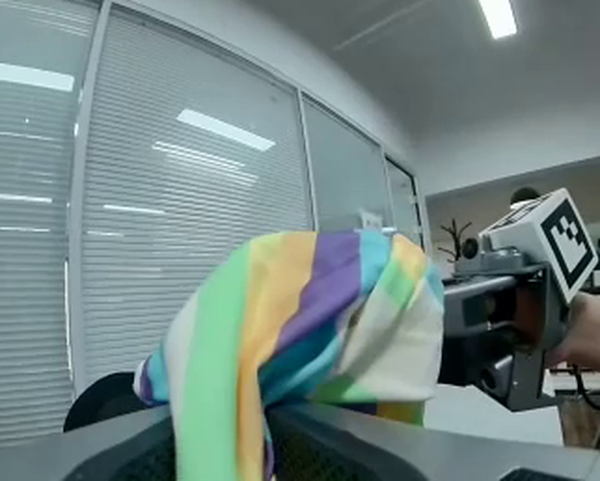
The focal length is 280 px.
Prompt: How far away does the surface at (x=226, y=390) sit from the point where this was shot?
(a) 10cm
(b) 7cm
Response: (b)

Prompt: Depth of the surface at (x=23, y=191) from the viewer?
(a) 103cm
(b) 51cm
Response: (b)

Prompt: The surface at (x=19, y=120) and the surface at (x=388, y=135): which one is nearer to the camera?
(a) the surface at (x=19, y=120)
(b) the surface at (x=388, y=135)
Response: (a)

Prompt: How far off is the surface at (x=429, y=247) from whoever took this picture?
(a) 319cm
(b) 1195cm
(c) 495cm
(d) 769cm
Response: (a)

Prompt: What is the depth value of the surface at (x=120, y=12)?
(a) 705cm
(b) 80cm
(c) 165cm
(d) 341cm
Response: (b)

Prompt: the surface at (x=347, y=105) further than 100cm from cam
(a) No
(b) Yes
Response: (b)

